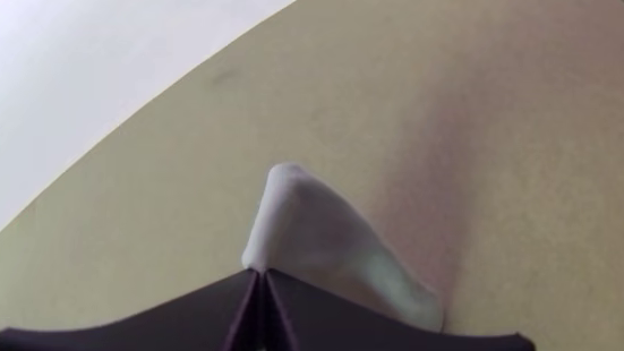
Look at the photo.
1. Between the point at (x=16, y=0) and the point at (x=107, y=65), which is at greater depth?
The point at (x=107, y=65) is the farther one.
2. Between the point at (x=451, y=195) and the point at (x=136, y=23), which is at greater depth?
The point at (x=136, y=23) is the farther one.
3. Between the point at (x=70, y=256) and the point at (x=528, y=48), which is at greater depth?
The point at (x=70, y=256) is the farther one.
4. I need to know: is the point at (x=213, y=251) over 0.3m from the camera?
nope
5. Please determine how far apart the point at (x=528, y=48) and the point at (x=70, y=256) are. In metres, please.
Somewhere around 0.421m.
